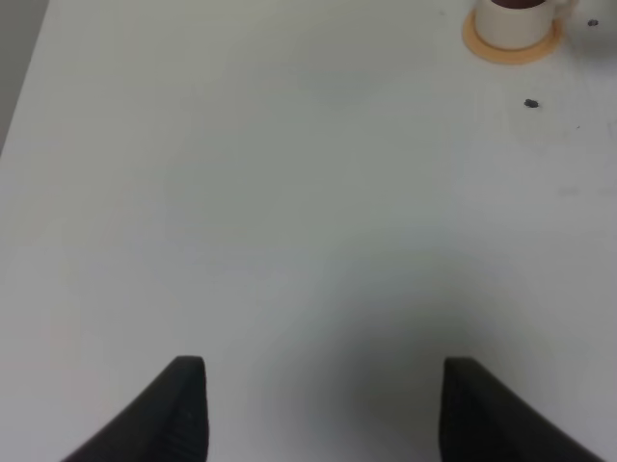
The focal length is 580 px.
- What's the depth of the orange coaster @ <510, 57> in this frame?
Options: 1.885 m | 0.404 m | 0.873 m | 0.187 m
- 0.404 m
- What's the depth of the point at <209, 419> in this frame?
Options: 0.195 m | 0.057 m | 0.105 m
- 0.105 m
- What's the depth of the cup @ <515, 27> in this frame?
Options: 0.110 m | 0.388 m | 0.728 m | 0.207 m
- 0.388 m
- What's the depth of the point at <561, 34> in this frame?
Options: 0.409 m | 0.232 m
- 0.409 m
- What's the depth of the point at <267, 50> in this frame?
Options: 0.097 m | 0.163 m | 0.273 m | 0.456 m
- 0.456 m
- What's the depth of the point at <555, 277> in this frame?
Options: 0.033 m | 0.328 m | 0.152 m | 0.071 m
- 0.328 m
